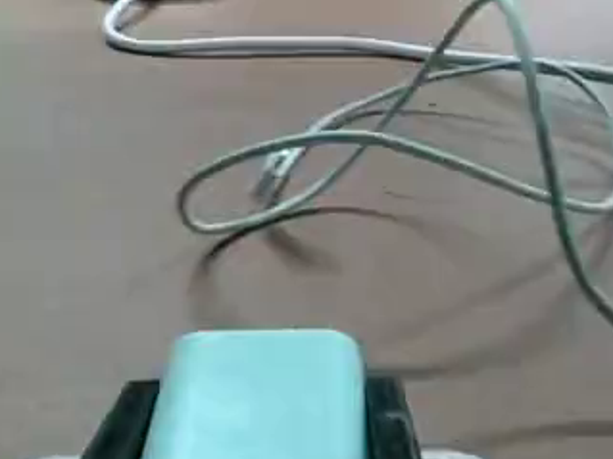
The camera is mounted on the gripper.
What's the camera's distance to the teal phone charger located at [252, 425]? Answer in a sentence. The distance from the camera to the teal phone charger located at [252, 425] is 13.5 centimetres.
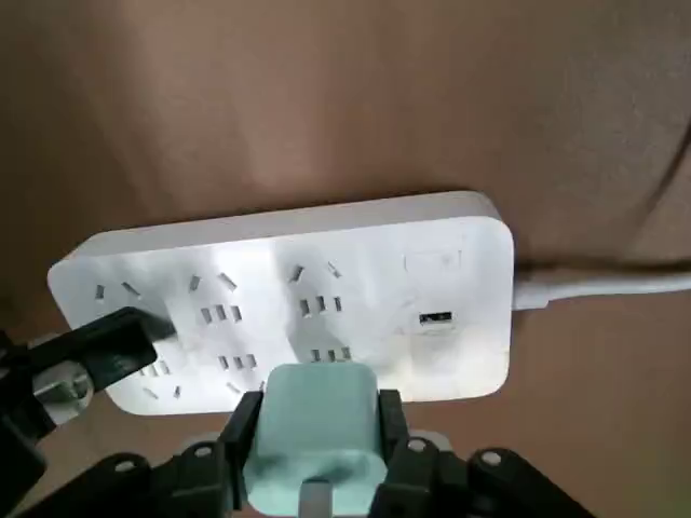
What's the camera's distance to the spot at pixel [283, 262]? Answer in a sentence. The distance from the camera to the spot at pixel [283, 262] is 15.6 centimetres.
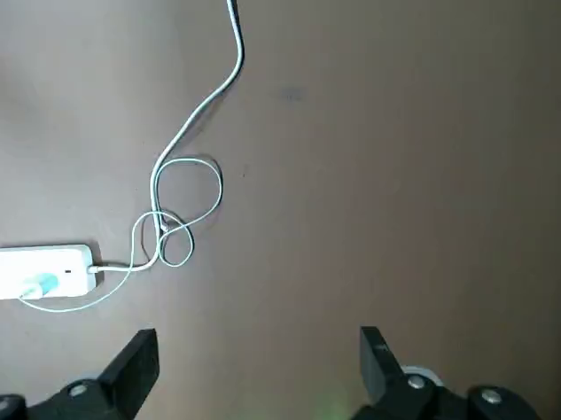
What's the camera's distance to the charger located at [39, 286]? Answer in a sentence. The distance from the camera to the charger located at [39, 286] is 58.3 centimetres.
